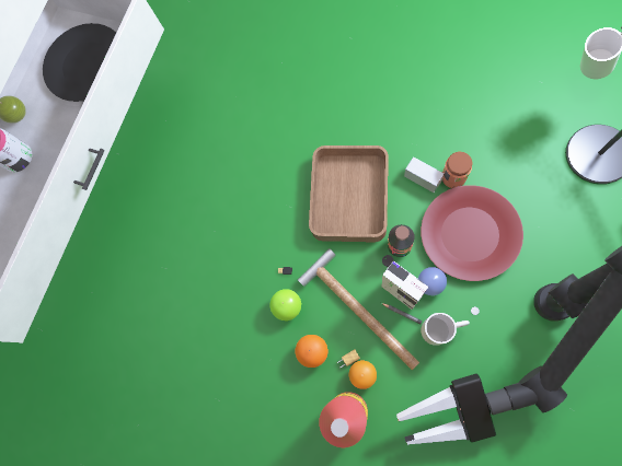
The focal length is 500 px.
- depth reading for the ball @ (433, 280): 1.1m
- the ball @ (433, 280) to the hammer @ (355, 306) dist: 0.2m
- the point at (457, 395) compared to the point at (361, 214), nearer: the point at (457, 395)
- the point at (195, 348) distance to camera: 1.2m
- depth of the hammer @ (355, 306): 1.2m
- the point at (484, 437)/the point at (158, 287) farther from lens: the point at (158, 287)
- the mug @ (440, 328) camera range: 1.2m
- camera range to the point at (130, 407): 1.2m
